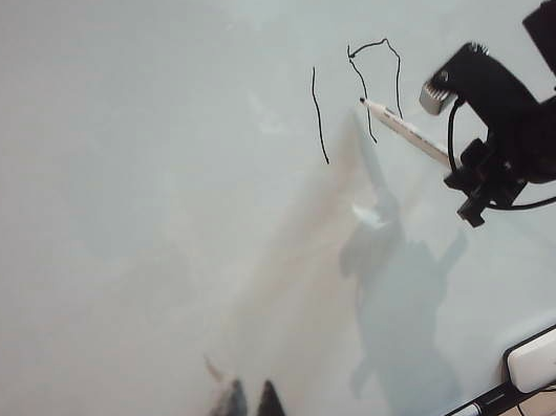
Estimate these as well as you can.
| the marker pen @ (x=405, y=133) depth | 48.4 centimeters. |
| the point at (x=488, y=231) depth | 59.6 centimeters. |
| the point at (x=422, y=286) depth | 58.4 centimeters. |
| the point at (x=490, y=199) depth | 36.6 centimeters. |
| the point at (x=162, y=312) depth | 50.2 centimeters. |
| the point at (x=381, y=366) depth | 58.9 centimeters. |
